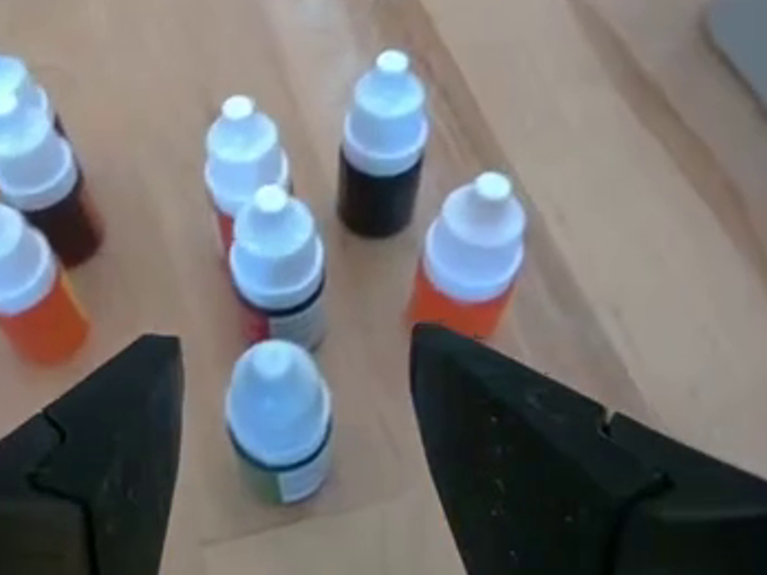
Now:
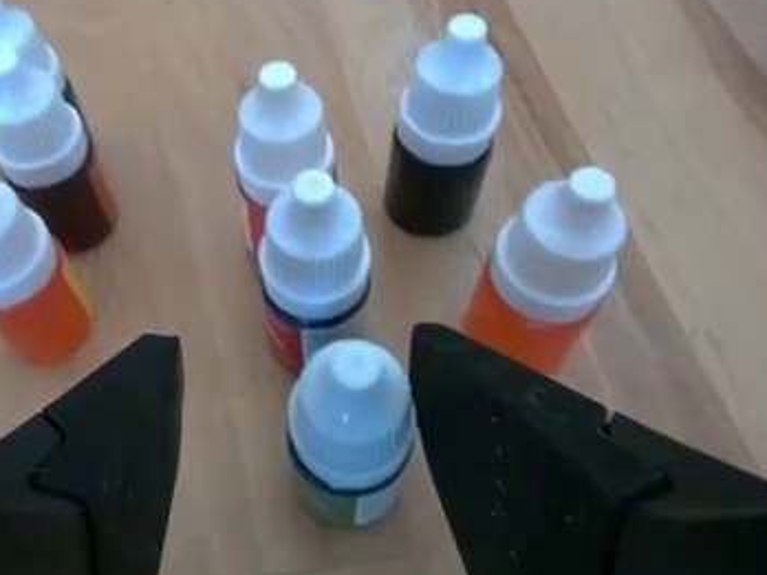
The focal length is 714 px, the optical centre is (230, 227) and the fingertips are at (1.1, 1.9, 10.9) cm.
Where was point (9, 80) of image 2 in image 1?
[10, 119]
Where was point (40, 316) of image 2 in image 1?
[43, 321]
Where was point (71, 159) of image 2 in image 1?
[64, 183]
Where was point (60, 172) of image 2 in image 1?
[55, 195]
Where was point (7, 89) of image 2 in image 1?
[8, 126]
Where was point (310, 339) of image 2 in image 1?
[277, 327]
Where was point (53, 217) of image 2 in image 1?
[51, 234]
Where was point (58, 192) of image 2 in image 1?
[54, 212]
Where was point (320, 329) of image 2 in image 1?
[284, 317]
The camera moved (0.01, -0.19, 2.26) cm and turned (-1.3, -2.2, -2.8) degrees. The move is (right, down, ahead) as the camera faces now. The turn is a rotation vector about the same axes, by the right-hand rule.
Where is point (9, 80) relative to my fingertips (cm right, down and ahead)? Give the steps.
In image 1: (10, 119)
Lens distortion: small
Corrected for the turn = (10, 119) rotated by (1.3, 2.2, 2.8) degrees = (45, 94)
Shift in x = 45 - 9 = 36 px
Pixels from centre = 45 - 230 = -185 px
Depth = (focal length * move right - pixels from centre * move ahead) / shift = (714 * 0.01 - (-185) * 2.26) / 36 = (7.14 - (-418.1)) / 36 = 425.24 / 36 = 11.8 cm
Right of the camera = (x - centre x) * depth / focal length = (9 - 230) * 11.8 / 714 = -3.7 cm
Down from the camera = (y - centre y) * depth / focal length = (80 - 227) * 11.8 / 714 = -2.4 cm
Offset = (right, down, depth) - fingertips = (-3.7, -2.4, 11.8) - (1.1, 1.9, 10.9) = (-4.8, -4.3, 0.9) cm
Between the fingers? no
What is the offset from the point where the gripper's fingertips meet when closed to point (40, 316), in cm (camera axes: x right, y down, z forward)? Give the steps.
In image 1: (43, 321)
Lens distortion: small
Corrected for the turn = (43, 321) rotated by (1.3, 2.2, 2.8) degrees = (69, 295)
Shift in x = 69 - 40 = 29 px
Pixels from centre = 69 - 230 = -161 px
Depth = (focal length * move right - pixels from centre * move ahead) / shift = (714 * 0.01 - (-161) * 2.26) / 29 = (7.14 - (-363.86)) / 29 = 371 / 29 = 12.8 cm
Right of the camera = (x - centre x) * depth / focal length = (40 - 230) * 12.8 / 714 = -3.4 cm
Down from the camera = (y - centre y) * depth / focal length = (316 - 227) * 12.8 / 714 = 1.6 cm
Offset = (right, down, depth) - fingertips = (-3.4, 1.6, 12.8) - (1.1, 1.9, 10.9) = (-4.5, -0.3, 1.9) cm
Between the fingers? no
